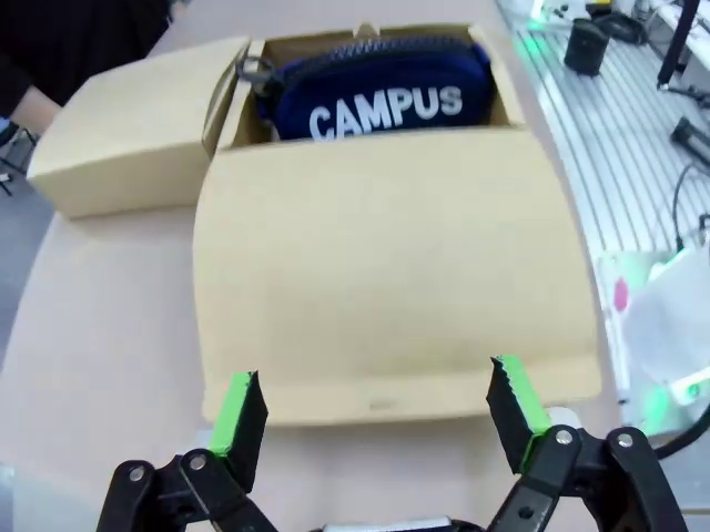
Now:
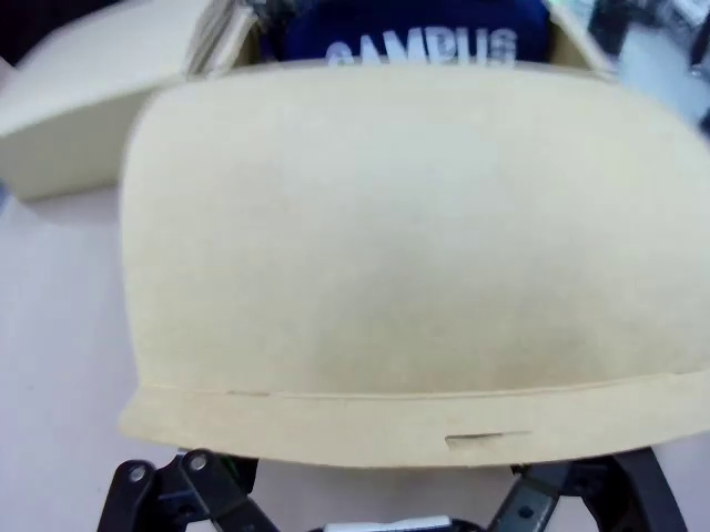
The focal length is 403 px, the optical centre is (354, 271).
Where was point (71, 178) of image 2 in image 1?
[111, 205]
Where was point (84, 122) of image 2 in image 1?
[124, 167]
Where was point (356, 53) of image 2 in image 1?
[333, 116]
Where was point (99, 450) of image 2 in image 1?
[137, 410]
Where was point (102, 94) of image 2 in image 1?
[139, 149]
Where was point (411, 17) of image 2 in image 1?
[374, 81]
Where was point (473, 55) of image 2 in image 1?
[427, 107]
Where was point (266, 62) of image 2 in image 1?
[263, 119]
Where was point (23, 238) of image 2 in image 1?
[71, 251]
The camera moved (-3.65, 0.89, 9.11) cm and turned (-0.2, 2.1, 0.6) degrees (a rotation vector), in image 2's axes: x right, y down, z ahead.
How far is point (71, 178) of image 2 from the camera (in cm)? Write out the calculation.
Same point in image 1: (111, 205)
Lens distortion: too large to triangulate
Depth by eye ≈ 27.5 cm
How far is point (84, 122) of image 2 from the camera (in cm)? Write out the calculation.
Same point in image 1: (124, 167)
Lens distortion: too large to triangulate
Depth by eye ≈ 22.5 cm
